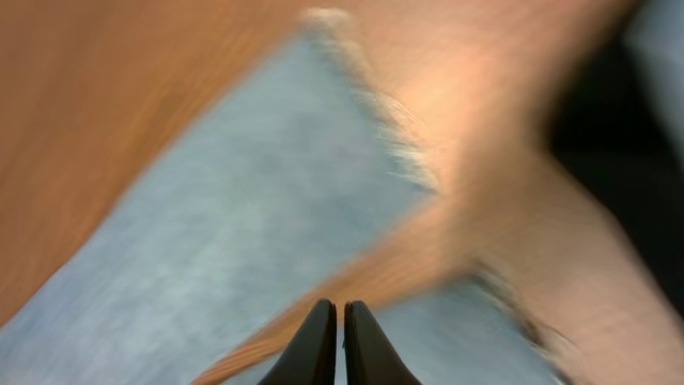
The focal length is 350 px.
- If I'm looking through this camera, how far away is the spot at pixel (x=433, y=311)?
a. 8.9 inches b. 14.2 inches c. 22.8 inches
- a
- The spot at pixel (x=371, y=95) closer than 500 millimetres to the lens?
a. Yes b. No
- a
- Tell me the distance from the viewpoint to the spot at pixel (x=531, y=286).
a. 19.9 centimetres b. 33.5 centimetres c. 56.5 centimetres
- a
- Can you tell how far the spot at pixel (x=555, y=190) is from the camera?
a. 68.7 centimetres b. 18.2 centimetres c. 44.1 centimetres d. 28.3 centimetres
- b
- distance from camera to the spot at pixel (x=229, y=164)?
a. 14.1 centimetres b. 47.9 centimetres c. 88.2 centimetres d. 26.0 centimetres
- d
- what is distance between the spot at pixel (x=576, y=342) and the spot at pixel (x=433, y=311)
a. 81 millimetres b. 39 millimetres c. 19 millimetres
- a
